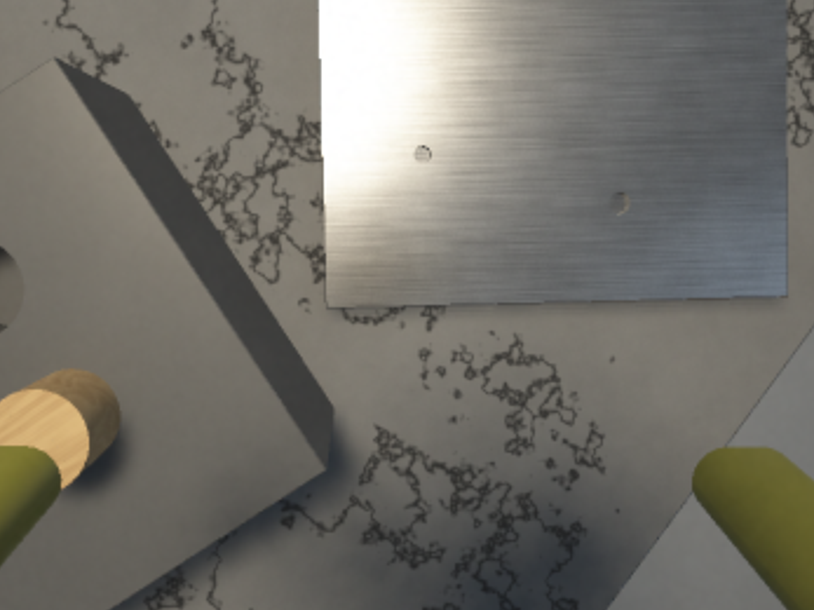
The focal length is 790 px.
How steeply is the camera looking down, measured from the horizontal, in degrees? ~82°.
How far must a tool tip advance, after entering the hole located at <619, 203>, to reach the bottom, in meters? ~0.006m.
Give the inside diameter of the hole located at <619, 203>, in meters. ~0.009m.
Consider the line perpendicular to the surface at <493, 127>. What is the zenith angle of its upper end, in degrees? ~0°.
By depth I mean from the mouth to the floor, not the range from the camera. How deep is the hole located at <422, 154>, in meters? ~0.007m.
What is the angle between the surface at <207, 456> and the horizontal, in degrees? ~0°.
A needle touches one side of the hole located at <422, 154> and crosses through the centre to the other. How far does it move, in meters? ~0.007m.
